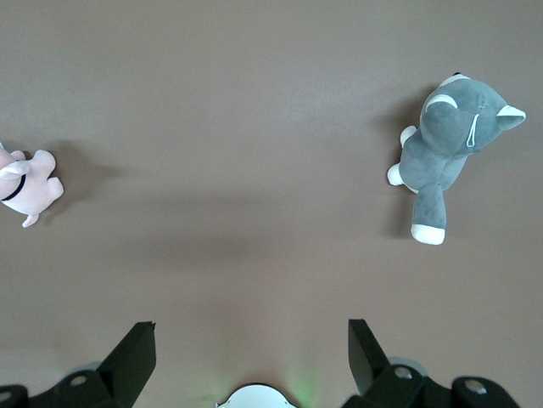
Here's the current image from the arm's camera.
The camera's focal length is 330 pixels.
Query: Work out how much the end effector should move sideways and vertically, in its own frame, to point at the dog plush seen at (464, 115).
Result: It's 28.3 cm to the right and 15.1 cm up in the gripper's frame.
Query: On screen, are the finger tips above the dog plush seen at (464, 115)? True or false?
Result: False.
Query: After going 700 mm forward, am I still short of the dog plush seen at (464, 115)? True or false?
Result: false
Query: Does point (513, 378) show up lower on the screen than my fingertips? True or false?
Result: True.
